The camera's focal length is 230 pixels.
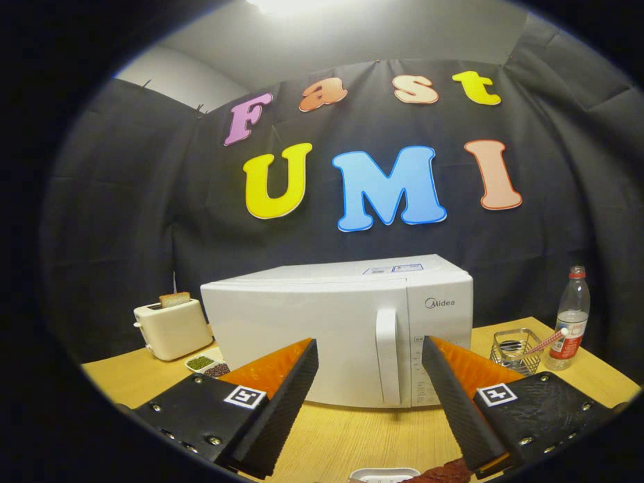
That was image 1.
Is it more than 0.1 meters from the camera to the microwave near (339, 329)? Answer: yes
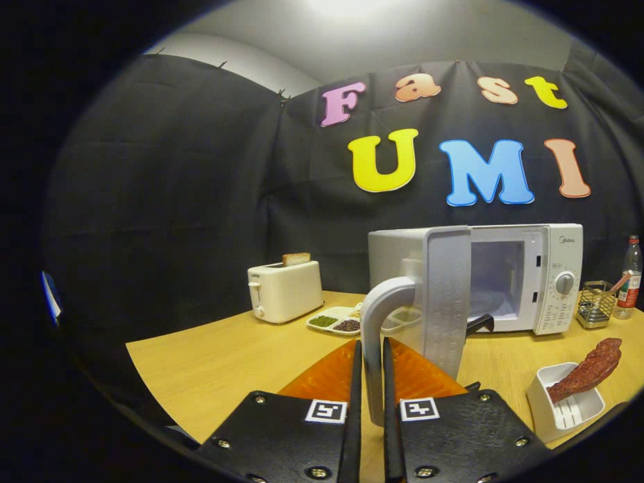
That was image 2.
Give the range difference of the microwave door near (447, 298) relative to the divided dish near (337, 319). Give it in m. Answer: about -0.424 meters
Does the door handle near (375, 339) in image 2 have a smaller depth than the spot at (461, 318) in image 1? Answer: yes
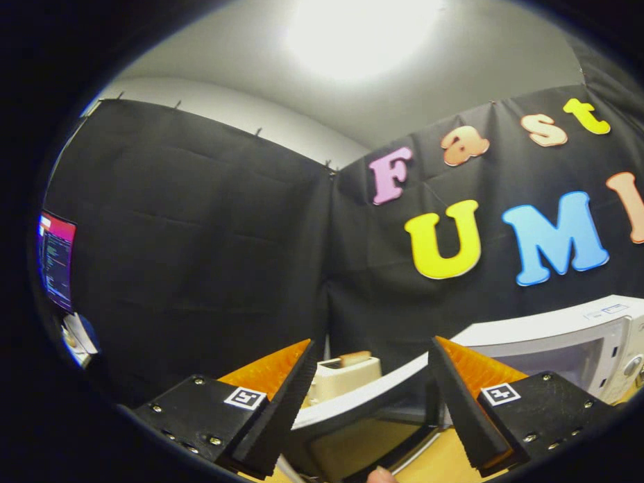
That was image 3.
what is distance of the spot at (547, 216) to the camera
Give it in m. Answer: about 0.461 meters
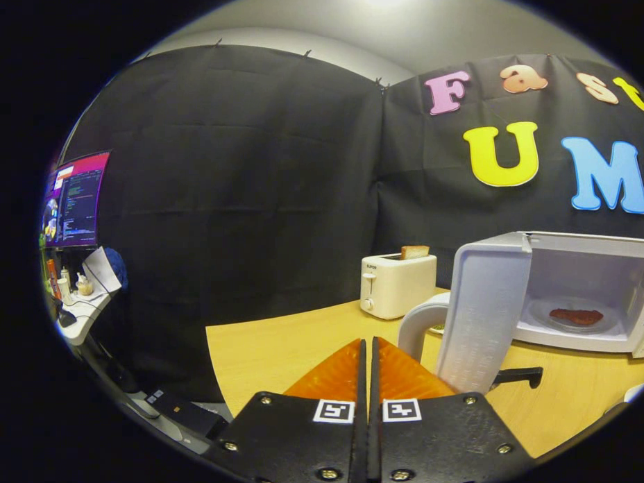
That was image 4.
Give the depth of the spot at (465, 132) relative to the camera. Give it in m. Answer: about 0.717 meters
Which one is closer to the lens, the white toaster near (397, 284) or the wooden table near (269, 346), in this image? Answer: the wooden table
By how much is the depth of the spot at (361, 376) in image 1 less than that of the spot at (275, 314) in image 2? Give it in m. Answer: 0.315 meters
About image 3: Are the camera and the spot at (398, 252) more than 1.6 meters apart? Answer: no
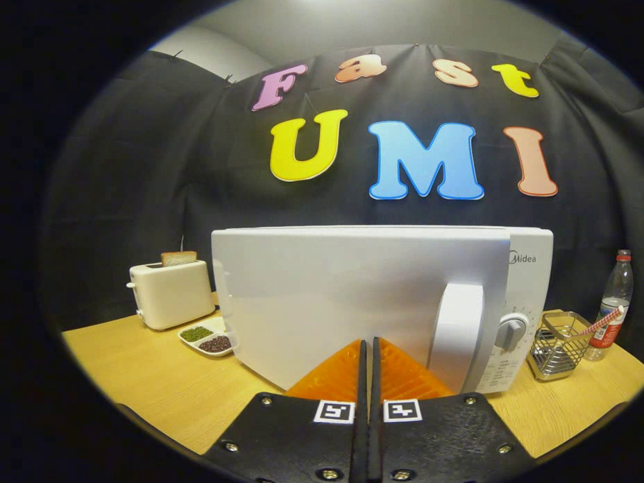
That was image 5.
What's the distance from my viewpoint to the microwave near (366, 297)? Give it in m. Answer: about 0.146 meters
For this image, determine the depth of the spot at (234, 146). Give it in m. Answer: about 0.879 meters
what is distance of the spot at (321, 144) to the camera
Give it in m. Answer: about 0.726 meters
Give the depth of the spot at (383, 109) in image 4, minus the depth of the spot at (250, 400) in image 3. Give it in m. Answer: 1.002 meters
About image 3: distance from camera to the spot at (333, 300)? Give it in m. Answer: about 1.100 meters
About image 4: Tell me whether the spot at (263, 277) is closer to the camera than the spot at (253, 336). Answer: no
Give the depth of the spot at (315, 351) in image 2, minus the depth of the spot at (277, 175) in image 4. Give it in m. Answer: -0.487 meters
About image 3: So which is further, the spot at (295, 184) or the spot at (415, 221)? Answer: the spot at (295, 184)
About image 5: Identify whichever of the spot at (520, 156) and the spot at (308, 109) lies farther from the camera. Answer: the spot at (308, 109)
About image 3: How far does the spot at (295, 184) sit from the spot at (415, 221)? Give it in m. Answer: about 0.717 meters
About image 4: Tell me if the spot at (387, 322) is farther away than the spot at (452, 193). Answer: no
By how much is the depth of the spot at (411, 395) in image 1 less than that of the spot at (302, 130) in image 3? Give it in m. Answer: 1.683 meters
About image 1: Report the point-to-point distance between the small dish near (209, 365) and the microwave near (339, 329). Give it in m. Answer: about 0.423 meters
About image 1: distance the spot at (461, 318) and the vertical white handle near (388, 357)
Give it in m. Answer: about 0.094 meters
